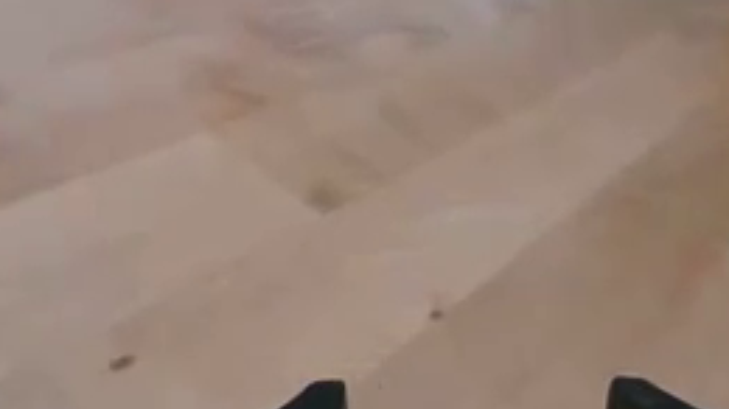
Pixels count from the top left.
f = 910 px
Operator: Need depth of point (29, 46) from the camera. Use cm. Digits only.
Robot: 29
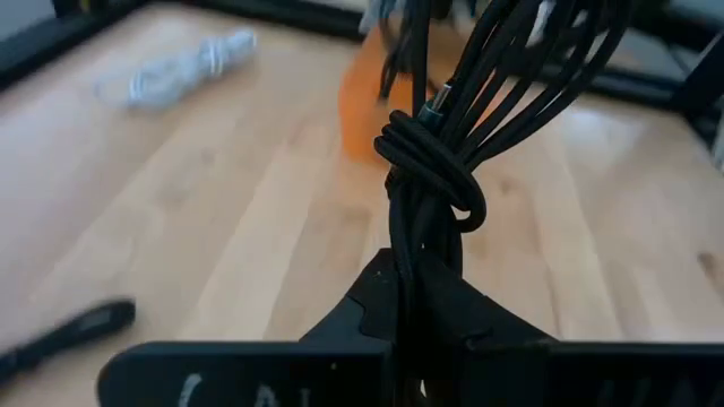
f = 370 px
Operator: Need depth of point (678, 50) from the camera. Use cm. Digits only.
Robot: 61
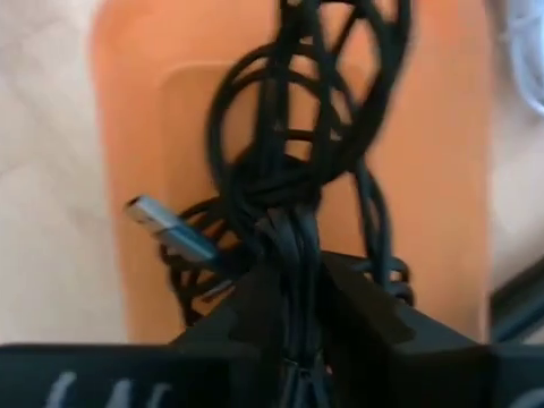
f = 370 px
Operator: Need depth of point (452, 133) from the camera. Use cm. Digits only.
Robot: 19
